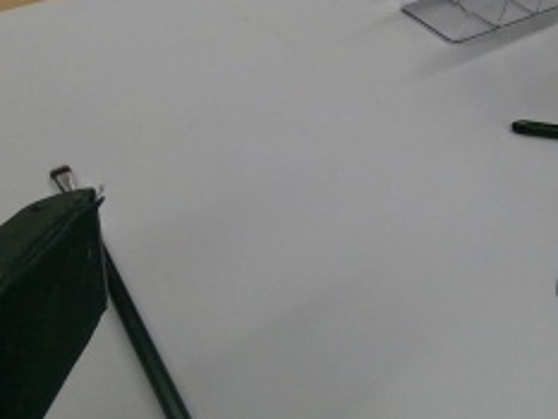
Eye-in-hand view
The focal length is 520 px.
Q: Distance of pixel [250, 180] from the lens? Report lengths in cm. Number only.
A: 26.0
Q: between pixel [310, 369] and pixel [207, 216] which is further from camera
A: pixel [207, 216]
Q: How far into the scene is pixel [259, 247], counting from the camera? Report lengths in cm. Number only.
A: 23.3
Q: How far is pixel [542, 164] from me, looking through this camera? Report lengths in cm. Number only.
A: 27.4
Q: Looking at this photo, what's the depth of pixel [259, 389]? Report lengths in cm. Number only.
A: 19.2
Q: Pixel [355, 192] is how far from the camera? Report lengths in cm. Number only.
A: 25.6
